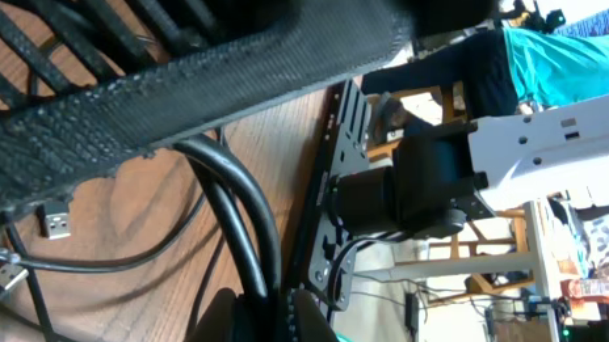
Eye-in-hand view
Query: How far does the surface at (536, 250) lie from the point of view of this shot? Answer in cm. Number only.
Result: 157.8
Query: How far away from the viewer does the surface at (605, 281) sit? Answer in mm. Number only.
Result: 1670
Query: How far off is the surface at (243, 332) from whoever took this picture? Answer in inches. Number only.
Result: 3.1
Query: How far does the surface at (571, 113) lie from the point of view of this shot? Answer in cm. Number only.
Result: 31.2
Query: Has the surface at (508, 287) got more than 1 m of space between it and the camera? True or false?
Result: True.
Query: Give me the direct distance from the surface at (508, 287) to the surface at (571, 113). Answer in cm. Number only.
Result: 261.1
